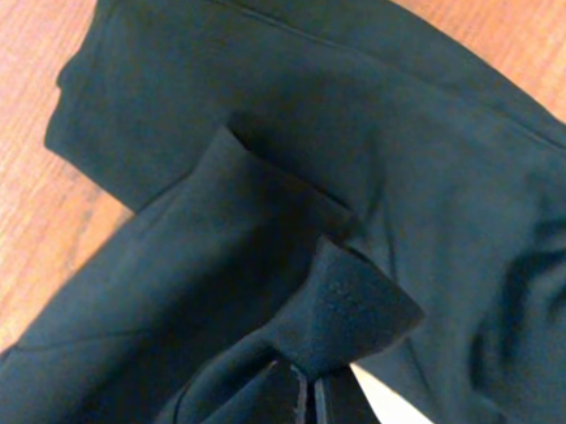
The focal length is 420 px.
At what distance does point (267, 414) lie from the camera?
0.062 metres

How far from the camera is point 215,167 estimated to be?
23.0cm

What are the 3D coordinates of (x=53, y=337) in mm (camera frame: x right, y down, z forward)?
(-137, 76, 262)

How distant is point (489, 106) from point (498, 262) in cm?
7.6

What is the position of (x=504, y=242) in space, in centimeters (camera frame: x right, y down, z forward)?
(10.3, 1.4, 18.9)

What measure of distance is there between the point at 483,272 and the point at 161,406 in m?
0.189

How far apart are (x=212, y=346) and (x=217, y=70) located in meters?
0.157

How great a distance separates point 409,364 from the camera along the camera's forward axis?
20.0cm

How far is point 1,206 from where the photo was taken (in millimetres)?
294

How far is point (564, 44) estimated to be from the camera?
0.200m

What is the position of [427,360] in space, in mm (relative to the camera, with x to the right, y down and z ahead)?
(69, 71, 194)

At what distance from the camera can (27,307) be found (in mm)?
279

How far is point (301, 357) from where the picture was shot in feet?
0.273

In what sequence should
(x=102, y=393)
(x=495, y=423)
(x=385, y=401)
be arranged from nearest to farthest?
(x=495, y=423) < (x=385, y=401) < (x=102, y=393)

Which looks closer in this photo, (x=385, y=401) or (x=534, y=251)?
(x=534, y=251)

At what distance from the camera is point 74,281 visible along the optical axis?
0.267 m

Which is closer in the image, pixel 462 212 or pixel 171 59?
pixel 462 212

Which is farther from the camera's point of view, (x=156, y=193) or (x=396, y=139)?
(x=156, y=193)

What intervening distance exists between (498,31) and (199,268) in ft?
0.661

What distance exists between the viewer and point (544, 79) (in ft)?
0.660

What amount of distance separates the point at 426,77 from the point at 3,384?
30.6 centimetres

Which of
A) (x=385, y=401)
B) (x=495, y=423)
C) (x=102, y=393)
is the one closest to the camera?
(x=495, y=423)

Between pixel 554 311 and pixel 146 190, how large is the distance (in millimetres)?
222
